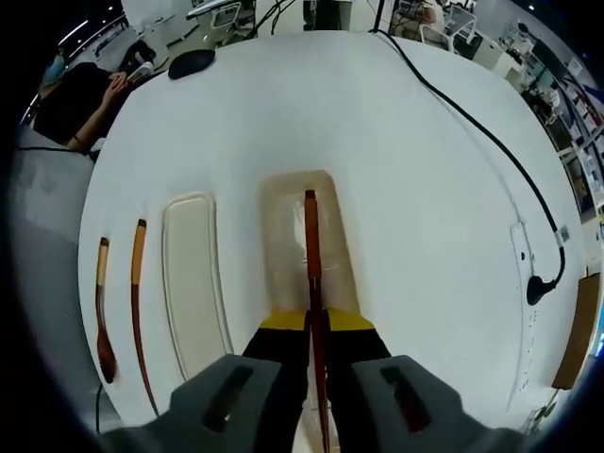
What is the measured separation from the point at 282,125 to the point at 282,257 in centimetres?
12.1

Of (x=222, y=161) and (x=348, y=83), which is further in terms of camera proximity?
(x=348, y=83)

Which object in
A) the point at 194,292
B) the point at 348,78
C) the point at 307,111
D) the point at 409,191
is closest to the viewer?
the point at 194,292

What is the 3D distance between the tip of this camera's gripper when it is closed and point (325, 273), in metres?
0.021

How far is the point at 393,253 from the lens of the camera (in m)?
0.137

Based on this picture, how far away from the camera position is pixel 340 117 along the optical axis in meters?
0.176

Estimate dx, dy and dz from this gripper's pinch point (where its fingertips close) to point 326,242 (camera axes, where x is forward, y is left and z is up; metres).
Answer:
(0.010, 0.001, 0.041)

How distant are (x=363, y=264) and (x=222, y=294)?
104 millimetres

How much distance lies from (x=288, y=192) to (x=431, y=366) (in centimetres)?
18.5

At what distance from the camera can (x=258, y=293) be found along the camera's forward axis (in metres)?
0.128

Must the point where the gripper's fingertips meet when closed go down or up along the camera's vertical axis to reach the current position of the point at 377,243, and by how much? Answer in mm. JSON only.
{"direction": "up", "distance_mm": 39}

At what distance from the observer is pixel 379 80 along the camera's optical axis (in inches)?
7.94

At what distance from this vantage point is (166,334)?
114mm

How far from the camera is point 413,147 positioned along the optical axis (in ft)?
0.546

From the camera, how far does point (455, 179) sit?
157 millimetres

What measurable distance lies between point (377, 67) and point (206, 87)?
244 millimetres

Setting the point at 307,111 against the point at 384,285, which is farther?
the point at 307,111

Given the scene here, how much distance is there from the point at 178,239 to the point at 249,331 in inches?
3.67

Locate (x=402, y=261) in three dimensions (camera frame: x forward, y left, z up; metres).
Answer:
(0.135, -0.067, -0.030)

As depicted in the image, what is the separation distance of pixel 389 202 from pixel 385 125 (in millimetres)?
87

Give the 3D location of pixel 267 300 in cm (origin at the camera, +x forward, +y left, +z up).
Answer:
(12.6, 3.0, -5.4)

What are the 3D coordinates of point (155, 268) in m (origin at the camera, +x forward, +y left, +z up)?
(0.131, 0.137, -0.041)

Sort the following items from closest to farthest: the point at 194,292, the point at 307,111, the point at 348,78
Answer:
the point at 194,292, the point at 307,111, the point at 348,78

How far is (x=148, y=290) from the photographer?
125 mm

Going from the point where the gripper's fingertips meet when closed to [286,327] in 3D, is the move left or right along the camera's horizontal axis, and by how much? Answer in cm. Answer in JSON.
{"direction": "left", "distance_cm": 2.4}

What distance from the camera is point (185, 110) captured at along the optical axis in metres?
0.189
